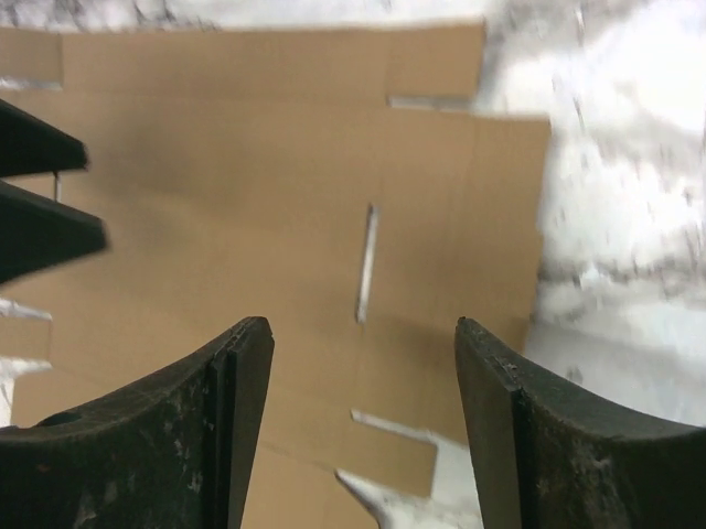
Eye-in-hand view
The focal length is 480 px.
* **lens-to-spot at column 323, row 35 distance (centimetres):** 20.3
* **the spot at column 517, row 342 z-depth (centimetres):** 17.7
* **dist the spot at column 207, row 162 to the spot at column 563, row 21 (centimetres):** 16.3
* **the spot at column 563, row 21 depth value (centimetres):** 16.4
